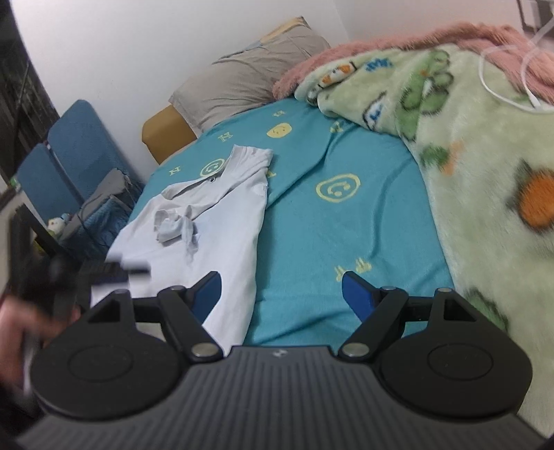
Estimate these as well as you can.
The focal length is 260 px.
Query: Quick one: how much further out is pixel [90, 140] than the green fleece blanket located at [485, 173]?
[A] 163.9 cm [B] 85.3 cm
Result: B
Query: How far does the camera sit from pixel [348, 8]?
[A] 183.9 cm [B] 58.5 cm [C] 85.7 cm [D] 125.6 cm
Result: C
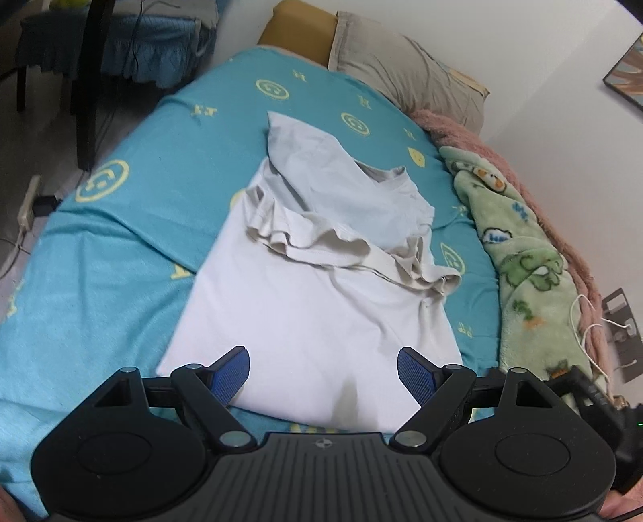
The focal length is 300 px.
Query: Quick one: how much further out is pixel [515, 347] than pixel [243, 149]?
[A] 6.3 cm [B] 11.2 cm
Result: A
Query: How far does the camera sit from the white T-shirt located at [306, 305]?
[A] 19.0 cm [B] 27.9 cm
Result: B
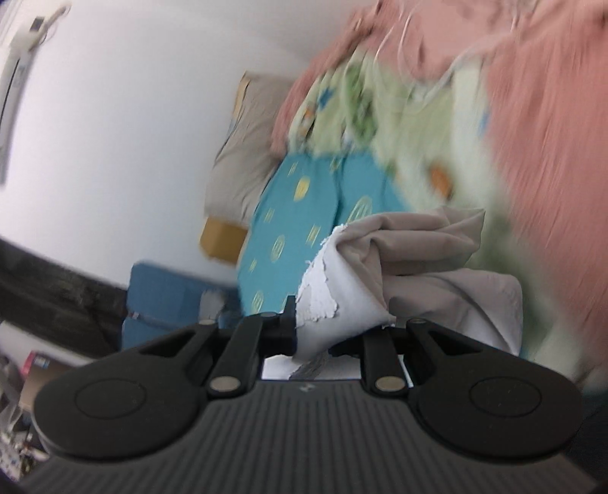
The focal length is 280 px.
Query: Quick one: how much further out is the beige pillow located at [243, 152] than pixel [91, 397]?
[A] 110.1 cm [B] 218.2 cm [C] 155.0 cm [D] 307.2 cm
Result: A
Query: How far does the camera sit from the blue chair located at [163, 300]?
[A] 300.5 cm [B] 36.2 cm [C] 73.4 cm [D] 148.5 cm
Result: D
